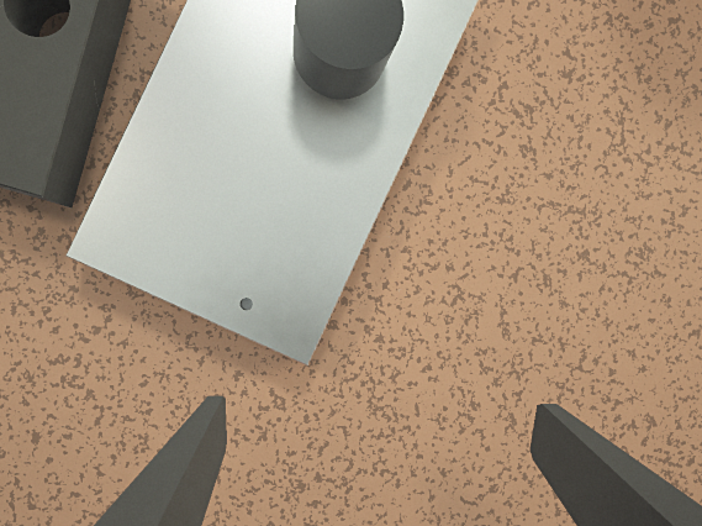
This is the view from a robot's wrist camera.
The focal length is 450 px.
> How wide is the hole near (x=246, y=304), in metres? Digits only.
0.005
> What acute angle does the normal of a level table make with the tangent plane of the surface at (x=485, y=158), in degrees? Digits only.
90
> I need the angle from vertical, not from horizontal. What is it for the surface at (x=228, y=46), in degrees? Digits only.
90
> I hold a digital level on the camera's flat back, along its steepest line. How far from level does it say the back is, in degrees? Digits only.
10
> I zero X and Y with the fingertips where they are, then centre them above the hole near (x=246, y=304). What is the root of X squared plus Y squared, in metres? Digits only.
0.042
